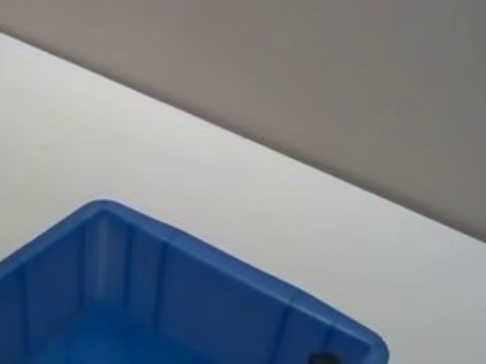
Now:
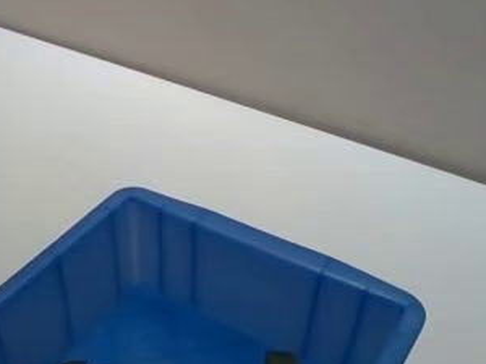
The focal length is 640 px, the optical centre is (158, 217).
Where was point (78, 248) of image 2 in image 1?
[44, 257]
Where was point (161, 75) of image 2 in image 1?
[144, 91]
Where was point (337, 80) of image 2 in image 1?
[319, 113]
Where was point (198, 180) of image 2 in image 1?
[172, 199]
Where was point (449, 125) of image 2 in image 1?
[425, 168]
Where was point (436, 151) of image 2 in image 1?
[410, 192]
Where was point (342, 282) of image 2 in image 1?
[309, 315]
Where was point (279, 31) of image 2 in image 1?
[266, 59]
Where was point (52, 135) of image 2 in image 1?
[29, 140]
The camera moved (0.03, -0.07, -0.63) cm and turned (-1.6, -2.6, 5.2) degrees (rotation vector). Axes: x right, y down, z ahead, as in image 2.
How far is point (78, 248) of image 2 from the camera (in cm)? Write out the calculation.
Match in image 1: (44, 257)
Lens distortion: small
Corrected for the turn = (44, 257) rotated by (1.6, 2.6, -5.2) degrees = (77, 248)
Disparity in x = 77 − 78 = -1 px, too small to triangulate
Depth by eye ≈ 34.3 cm
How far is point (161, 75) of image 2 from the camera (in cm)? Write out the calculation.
Match in image 1: (144, 91)
Lens distortion: small
Corrected for the turn = (144, 91) rotated by (1.6, 2.6, -5.2) degrees = (161, 73)
Disparity in y = 73 − 75 = -2 px, too small to triangulate
Depth by eye ≈ 64.8 cm
